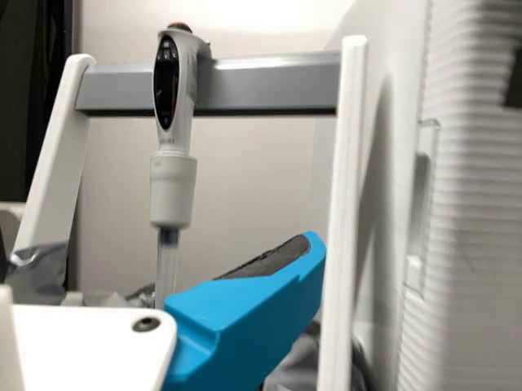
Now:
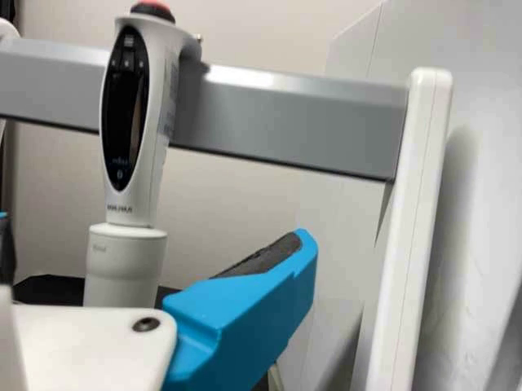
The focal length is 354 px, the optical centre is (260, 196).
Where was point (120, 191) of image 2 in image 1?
[166, 130]
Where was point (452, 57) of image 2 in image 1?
[379, 35]
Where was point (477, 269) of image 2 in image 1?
[398, 156]
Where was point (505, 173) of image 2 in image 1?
[405, 91]
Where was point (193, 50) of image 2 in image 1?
[206, 52]
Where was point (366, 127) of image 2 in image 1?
[317, 79]
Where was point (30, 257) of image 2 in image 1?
[91, 283]
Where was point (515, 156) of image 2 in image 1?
[408, 78]
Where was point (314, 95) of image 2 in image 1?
[283, 66]
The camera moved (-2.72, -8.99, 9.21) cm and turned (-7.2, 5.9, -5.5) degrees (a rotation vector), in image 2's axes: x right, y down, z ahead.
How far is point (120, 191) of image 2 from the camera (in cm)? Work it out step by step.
In image 1: (166, 130)
Lens distortion: small
Without the rotation = (166, 130) rotated by (7.2, -5.9, 5.5) degrees = (131, 68)
Disparity in y = 68 − 191 = -123 px
Pixels from centre = 68 − 196 = -128 px
Depth = (focal length × move down − pixels from centre × move ahead) / disparity = (354 × (-8.99) − (-128) × 9.21) / (-123) = (-3182.46 − (-1178.88)) / (-123) = -2003.58 / (-123) = 16.3 cm
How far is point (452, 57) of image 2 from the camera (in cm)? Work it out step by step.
In image 1: (379, 35)
Lens distortion: small
Without the rotation = (379, 35) rotated by (7.2, -5.9, 5.5) degrees = (363, -5)
Disparity in x = 363 − 452 = -89 px
Pixels from centre = 363 − 260 = 103 px
Depth = (focal length × move right − pixels from centre × move ahead) / disparity = (354 × (-2.72) − 103 × 9.21) / (-89) = (-962.88 − 948.63) / (-89) = -1911.51 / (-89) = 21.5 cm
